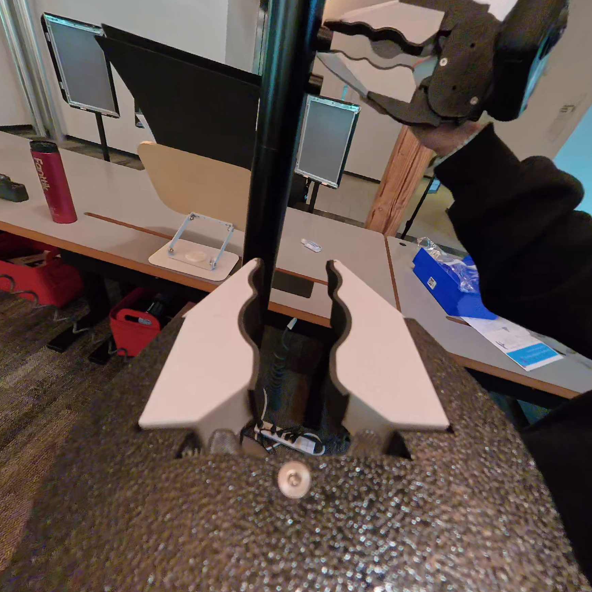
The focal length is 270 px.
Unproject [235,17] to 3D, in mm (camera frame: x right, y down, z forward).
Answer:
(-645, -2972, 2863)

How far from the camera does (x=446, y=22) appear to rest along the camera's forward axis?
22.5cm

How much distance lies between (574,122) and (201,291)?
4049 mm

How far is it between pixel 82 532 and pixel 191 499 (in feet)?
0.057

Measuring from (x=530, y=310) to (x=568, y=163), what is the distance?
3919 mm

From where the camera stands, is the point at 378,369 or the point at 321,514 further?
the point at 378,369

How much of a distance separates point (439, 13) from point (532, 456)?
1.263 ft

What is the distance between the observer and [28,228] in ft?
2.560

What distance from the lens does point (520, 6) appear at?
158mm

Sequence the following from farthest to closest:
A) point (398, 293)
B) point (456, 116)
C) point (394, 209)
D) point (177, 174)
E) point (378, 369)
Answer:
point (394, 209)
point (398, 293)
point (177, 174)
point (456, 116)
point (378, 369)

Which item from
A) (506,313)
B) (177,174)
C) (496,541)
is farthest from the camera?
(177,174)

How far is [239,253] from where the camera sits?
0.918 m

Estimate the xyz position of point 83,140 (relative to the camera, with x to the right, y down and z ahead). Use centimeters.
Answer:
(-299.1, -218.8, 381.4)

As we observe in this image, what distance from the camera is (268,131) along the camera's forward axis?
0.942 feet

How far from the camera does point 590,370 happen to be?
82.1 centimetres

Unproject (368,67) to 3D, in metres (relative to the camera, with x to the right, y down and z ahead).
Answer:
(0.067, -0.211, 0.248)

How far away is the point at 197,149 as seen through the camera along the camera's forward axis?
651 millimetres

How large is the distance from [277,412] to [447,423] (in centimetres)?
133.2

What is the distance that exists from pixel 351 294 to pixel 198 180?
762 mm

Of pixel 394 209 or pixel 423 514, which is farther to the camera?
pixel 394 209

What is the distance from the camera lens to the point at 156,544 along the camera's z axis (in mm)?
43

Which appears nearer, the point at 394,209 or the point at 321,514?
the point at 321,514

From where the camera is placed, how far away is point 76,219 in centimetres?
85.8
